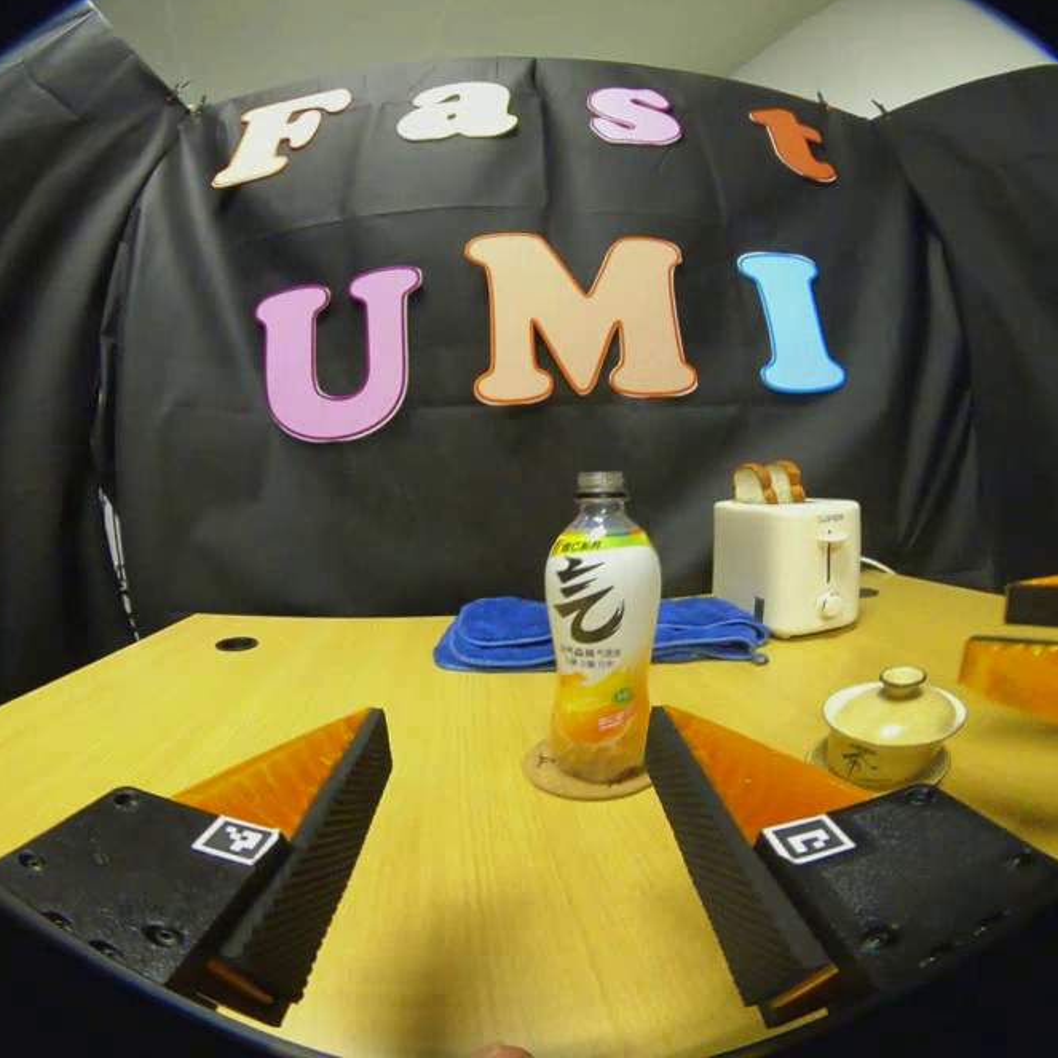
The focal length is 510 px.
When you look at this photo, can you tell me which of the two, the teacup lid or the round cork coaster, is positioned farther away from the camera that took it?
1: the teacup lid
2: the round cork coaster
2: the round cork coaster

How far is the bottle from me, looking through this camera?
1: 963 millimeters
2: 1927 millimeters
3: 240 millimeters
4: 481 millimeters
3: 240 millimeters

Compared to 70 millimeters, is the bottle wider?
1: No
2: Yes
1: No

